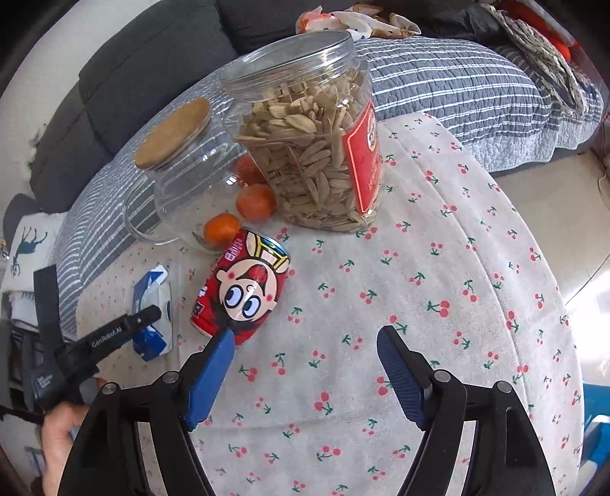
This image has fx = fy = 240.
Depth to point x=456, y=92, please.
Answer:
219 mm
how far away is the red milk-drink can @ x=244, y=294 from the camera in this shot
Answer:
161 mm
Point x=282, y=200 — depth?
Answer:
204 mm
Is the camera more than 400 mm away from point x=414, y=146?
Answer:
no
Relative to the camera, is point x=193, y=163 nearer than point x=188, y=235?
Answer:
yes
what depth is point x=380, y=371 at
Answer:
150 mm
